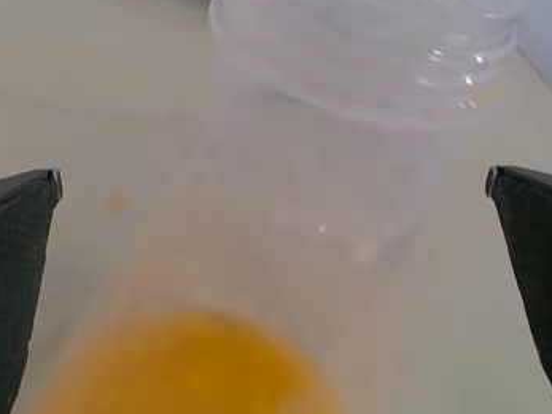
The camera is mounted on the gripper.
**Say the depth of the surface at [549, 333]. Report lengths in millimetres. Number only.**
85

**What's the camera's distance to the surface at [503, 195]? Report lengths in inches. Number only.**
4.0

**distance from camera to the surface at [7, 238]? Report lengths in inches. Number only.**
3.1

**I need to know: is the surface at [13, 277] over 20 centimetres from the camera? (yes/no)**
no

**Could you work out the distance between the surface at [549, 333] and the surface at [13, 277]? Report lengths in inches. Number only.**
2.8

